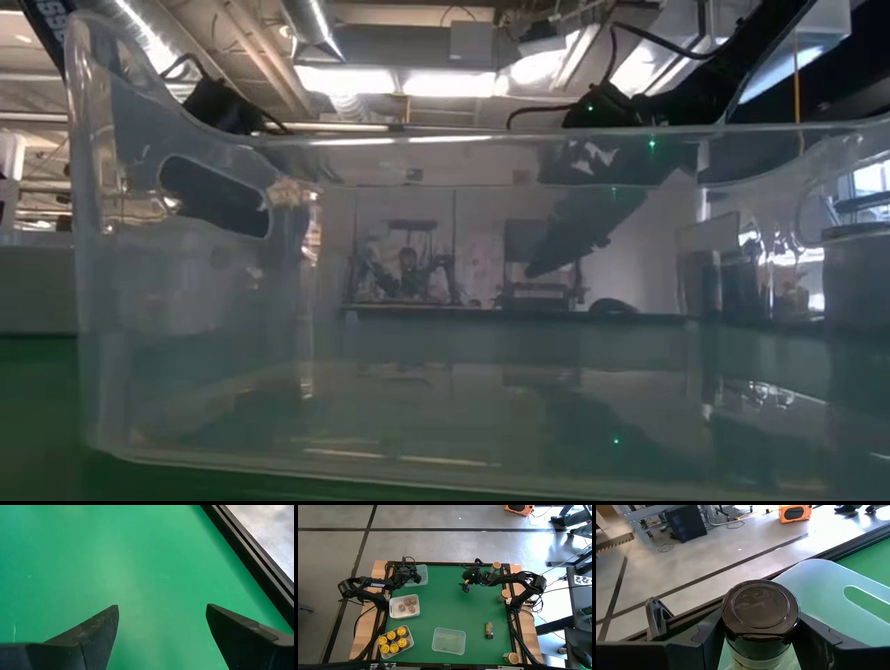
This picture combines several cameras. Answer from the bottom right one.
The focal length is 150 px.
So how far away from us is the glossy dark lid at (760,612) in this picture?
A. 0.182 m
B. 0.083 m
B
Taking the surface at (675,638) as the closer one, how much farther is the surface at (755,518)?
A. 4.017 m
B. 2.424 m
B
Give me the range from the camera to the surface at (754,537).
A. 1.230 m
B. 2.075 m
B
